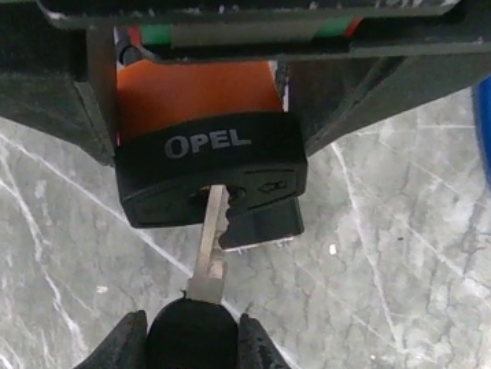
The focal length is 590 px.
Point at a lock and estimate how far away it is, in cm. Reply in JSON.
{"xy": [237, 150], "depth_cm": 13.8}
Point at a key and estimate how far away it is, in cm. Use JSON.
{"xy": [192, 338], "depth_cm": 13.9}
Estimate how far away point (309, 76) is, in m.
0.131
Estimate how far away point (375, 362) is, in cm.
24.9
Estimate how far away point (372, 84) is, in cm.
10.2
